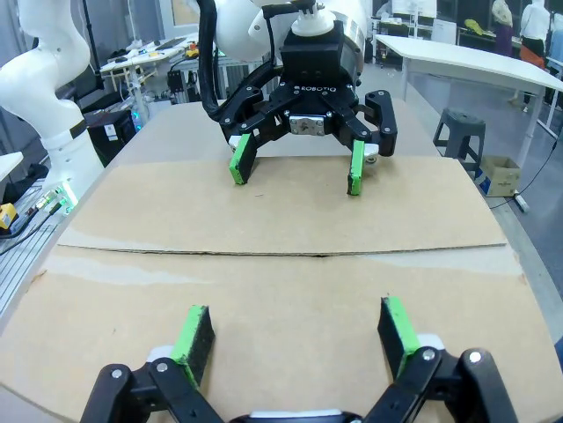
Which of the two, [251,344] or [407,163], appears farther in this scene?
[407,163]

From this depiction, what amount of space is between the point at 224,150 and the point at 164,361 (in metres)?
0.466

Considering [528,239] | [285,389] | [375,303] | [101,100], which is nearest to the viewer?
[285,389]

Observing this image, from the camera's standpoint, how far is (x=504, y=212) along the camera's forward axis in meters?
1.531

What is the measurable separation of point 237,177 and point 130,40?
4.708 meters

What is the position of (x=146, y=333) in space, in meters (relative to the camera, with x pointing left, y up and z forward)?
(0.076, -0.063, 0.160)

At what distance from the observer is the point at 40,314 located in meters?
0.168

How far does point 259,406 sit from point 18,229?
2.570 ft

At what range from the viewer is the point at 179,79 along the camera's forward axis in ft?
6.041

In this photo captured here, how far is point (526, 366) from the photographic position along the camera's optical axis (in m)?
0.123

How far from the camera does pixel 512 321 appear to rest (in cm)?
14.5

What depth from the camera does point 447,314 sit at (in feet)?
0.507

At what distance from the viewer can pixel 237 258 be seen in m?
0.200

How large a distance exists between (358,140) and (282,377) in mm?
176

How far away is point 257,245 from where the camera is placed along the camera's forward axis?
20.7 cm

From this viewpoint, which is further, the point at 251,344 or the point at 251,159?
the point at 251,159

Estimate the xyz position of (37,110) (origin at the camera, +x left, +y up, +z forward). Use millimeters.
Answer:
(482, 216, 464)

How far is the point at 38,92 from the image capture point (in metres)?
0.440

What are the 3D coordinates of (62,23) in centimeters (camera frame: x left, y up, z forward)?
(43.5, 39.0, 43.0)

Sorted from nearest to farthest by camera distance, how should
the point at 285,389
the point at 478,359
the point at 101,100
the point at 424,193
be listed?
1. the point at 478,359
2. the point at 285,389
3. the point at 424,193
4. the point at 101,100

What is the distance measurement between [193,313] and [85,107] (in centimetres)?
311.6

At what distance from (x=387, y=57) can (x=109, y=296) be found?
174.06 inches

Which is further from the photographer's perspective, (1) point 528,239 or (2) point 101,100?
(2) point 101,100
